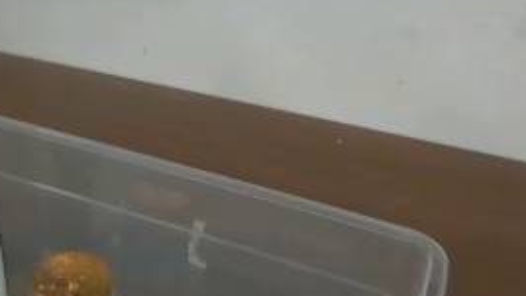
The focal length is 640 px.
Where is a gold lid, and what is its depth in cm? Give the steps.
Location: (71, 293)
Edges: (34, 284), (110, 284)
Size in the image = 110 - 34 = 76 px
True size ≈ 3.8 cm
Depth = focal length × true size / size in the image = 640 × 3.8 / 76 = 32.0 cm
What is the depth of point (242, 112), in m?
0.637
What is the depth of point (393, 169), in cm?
55.6
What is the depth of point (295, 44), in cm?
61.8
